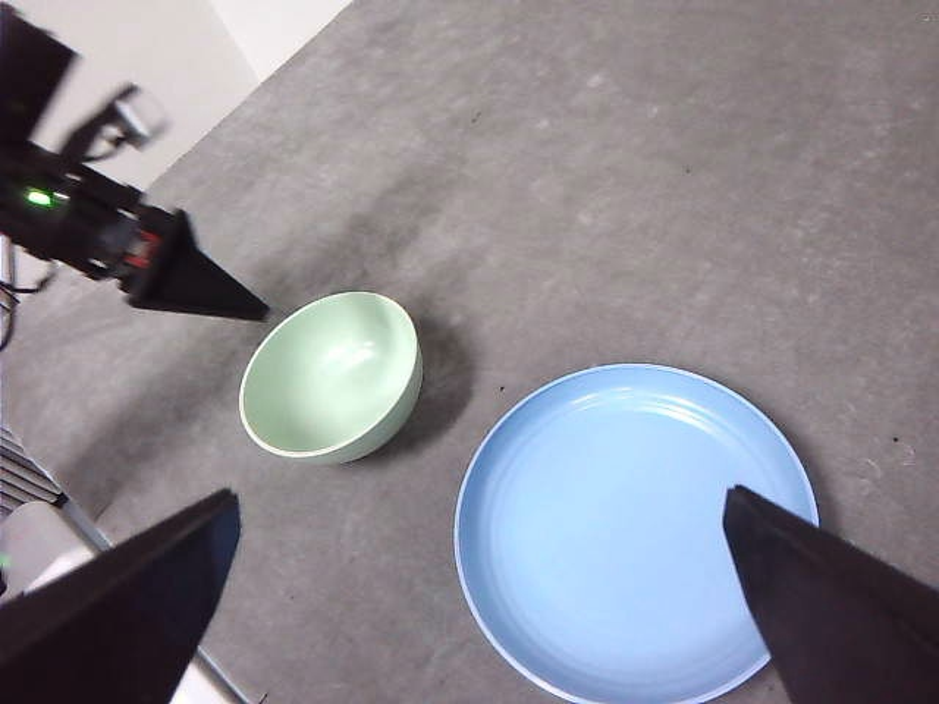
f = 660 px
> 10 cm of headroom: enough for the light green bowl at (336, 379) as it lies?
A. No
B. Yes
B. Yes
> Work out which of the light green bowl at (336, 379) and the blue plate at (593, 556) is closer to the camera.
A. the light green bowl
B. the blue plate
B. the blue plate
